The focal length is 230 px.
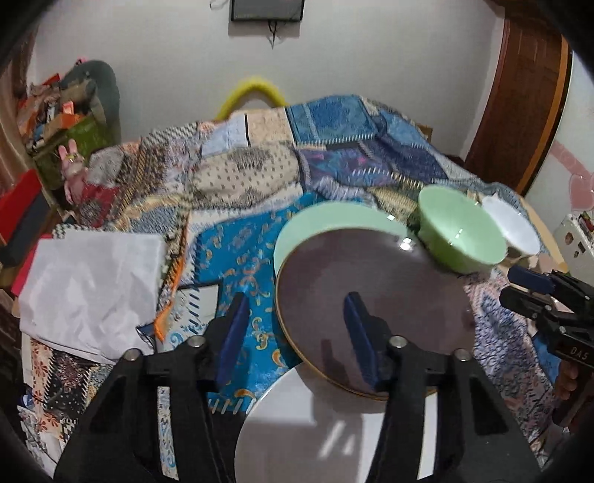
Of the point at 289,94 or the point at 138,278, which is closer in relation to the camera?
the point at 138,278

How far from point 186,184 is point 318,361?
0.623 meters

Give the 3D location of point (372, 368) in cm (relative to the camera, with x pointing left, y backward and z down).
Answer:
(-2.6, -6.6, 4.4)

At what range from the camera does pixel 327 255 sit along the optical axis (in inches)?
8.86

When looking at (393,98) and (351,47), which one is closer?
(351,47)

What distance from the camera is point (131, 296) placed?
32.8cm

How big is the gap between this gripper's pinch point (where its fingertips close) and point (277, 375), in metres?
0.078

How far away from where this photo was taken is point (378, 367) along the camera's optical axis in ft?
0.211

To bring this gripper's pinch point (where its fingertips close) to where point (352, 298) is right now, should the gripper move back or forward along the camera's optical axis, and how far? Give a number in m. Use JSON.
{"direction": "back", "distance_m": 0.023}

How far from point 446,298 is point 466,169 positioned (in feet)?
8.192

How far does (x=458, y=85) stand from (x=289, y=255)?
2.282 metres

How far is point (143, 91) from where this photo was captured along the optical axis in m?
0.937

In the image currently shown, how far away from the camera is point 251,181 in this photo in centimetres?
45.8

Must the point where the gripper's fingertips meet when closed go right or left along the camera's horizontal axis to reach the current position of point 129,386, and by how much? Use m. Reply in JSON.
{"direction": "left", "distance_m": 0.054}

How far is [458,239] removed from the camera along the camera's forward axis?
0.904 feet

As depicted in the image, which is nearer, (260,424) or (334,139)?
(260,424)

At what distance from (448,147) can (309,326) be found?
2.479 meters

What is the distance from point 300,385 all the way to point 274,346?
41 mm

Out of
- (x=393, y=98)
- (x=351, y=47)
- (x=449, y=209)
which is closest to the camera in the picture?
(x=449, y=209)

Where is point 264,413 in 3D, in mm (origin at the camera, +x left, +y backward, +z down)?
(23, -126, 122)

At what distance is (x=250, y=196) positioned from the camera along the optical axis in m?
0.448

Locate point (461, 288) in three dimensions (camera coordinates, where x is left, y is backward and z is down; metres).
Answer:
(-0.178, -0.197, 0.052)

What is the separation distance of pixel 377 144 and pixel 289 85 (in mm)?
992

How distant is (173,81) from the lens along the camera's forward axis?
0.974 meters

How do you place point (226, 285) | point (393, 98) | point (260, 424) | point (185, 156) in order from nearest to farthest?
point (260, 424)
point (226, 285)
point (185, 156)
point (393, 98)

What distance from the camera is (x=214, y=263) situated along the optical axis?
25.6 centimetres

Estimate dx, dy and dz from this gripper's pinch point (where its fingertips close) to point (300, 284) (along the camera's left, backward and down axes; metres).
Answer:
(-0.003, -0.062, 0.003)
